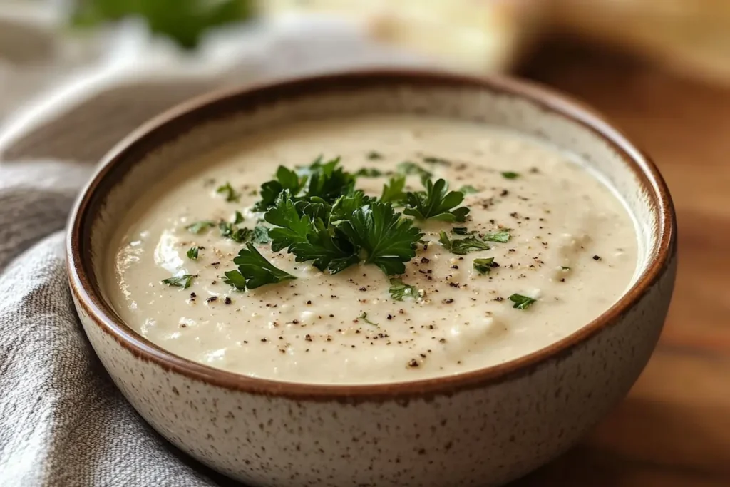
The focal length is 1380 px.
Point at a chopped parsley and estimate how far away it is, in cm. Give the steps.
Location: (254, 270)
Endpoints: (224, 272), (296, 277)
Size in pixels = sqrt((296 - 224)^2 + (277 - 272)^2) = 72 px
Real size: about 1.7 cm
Depth = focal length * real size / size in pixels = 1380 * 1.7 / 72 = 32.6 cm
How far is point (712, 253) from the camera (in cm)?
43.4
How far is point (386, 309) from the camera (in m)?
0.325
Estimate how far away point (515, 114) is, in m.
0.409
